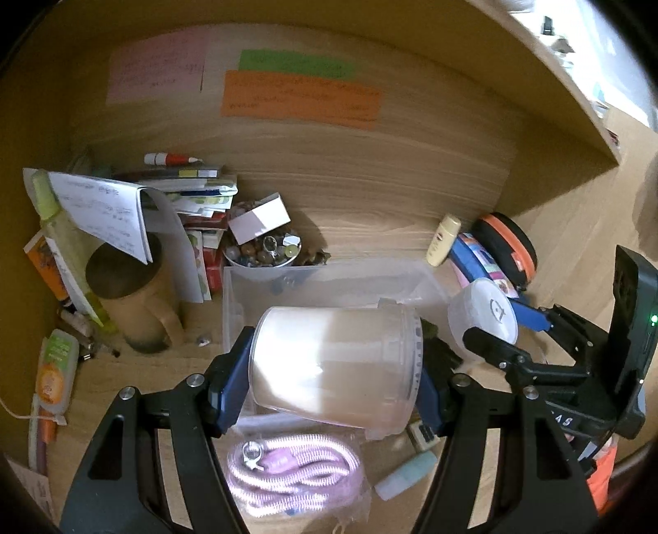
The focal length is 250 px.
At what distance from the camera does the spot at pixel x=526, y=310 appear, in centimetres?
17.7 centimetres
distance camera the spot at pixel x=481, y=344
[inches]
5.8 inches
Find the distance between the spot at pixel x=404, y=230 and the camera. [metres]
0.449 metres
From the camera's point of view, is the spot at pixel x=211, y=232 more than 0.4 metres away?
no
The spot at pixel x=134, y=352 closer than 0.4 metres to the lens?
yes
